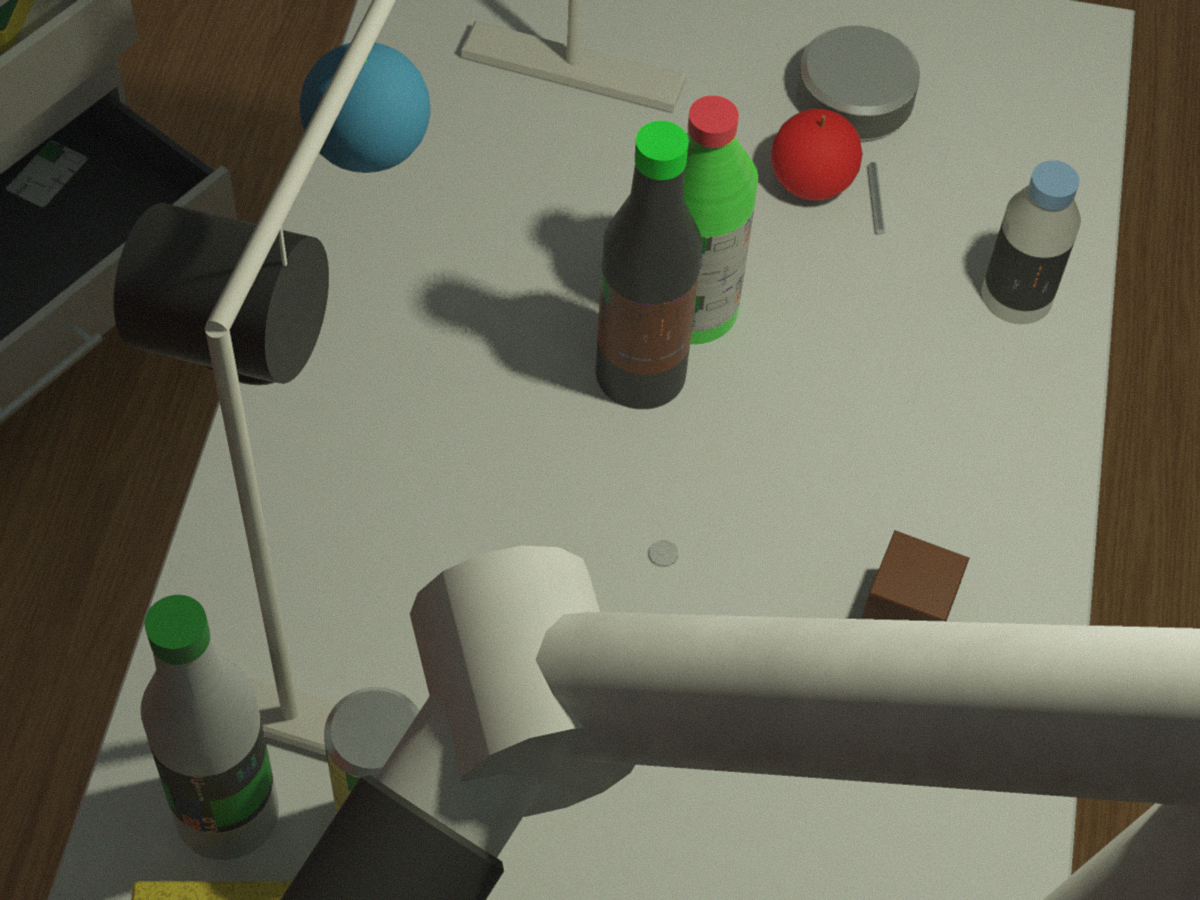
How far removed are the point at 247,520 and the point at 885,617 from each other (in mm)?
419

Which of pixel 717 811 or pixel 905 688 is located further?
pixel 717 811

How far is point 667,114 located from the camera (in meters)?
1.55

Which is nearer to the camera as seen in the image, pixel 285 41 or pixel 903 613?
pixel 903 613

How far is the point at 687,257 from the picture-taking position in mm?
1300

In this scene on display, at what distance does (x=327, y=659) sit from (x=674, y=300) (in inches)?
11.88

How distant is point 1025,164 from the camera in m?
1.54

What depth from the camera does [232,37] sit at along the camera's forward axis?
2.79 metres

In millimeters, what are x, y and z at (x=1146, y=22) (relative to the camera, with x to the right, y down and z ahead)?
(720, -563, 2866)

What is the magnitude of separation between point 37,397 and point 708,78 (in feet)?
3.87

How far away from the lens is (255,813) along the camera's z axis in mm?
1208

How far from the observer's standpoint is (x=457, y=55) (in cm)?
157.7

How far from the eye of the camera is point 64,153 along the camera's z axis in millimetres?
2526

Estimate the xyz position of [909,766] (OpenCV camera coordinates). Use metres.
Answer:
(0.118, 0.121, 0.830)

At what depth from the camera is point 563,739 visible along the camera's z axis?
2.986 feet

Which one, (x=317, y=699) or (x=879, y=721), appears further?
(x=317, y=699)

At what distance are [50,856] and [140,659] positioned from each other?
0.97m
